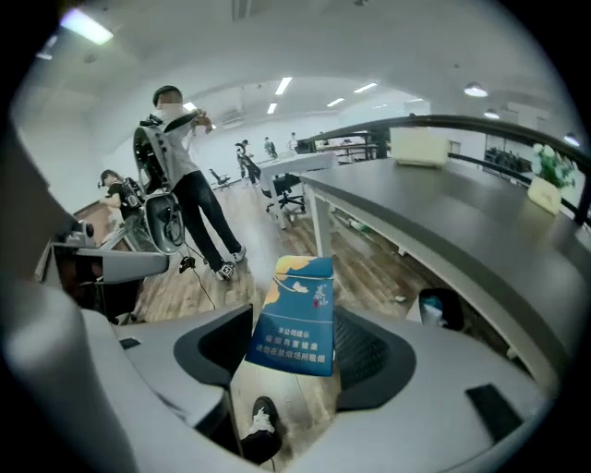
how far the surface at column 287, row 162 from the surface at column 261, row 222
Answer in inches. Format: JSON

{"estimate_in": 36.1}

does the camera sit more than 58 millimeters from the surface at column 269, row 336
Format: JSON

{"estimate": true}

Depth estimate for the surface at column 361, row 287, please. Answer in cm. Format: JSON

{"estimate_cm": 82.7}

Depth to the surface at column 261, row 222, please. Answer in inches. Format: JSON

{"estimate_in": 75.0}

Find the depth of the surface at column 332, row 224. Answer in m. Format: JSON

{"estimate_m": 1.488}

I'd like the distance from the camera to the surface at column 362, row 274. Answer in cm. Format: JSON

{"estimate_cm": 90.3}

